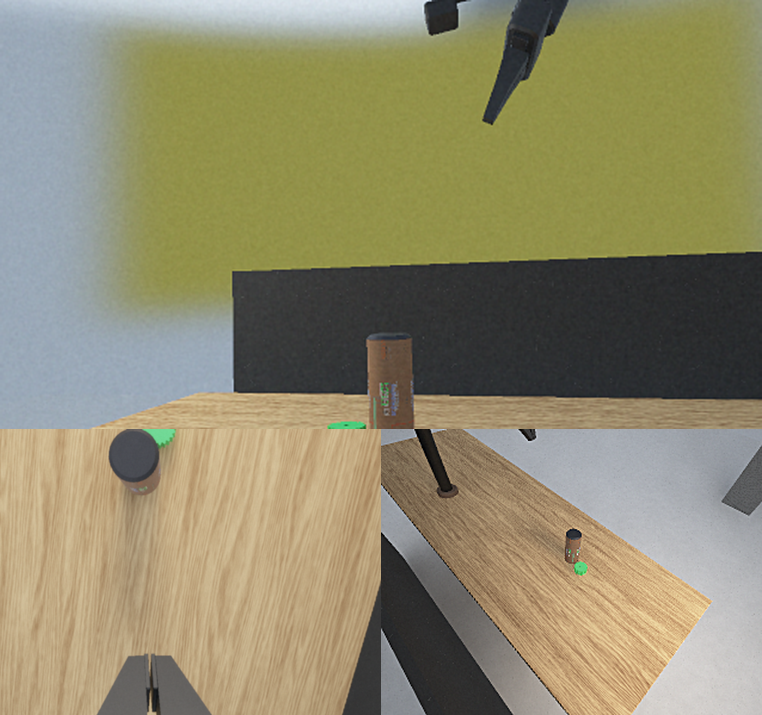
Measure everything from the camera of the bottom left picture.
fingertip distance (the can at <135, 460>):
288 millimetres.
